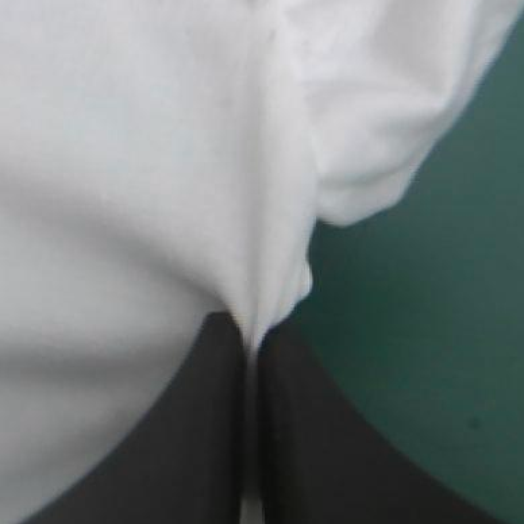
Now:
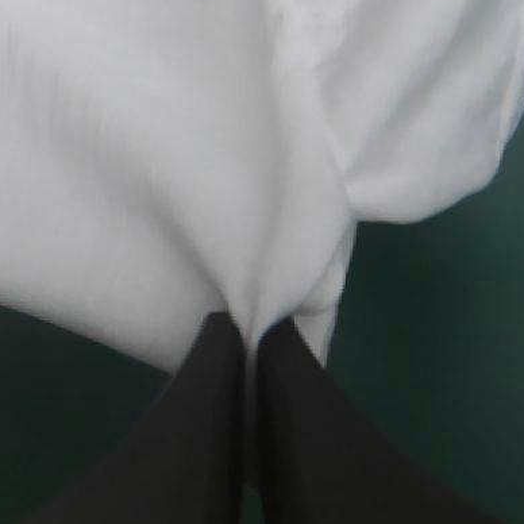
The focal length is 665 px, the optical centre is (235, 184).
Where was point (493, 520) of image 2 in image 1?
on the gripper
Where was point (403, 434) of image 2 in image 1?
out of view
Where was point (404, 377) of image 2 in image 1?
out of view
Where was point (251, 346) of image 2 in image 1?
on the gripper
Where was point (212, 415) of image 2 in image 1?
on the gripper
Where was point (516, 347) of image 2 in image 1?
out of view
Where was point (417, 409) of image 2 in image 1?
out of view
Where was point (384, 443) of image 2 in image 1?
on the gripper
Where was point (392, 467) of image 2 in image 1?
on the gripper
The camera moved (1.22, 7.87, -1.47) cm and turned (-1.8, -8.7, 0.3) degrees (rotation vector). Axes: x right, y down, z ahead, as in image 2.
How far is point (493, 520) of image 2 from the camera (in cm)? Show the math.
Same point in image 1: it moves with the camera, so can't triangulate
Depth by eye ≈ 6.1 cm
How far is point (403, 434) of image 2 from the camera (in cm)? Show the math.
Same point in image 1: out of view, so can't triangulate
Depth by eye ≈ 21.4 cm
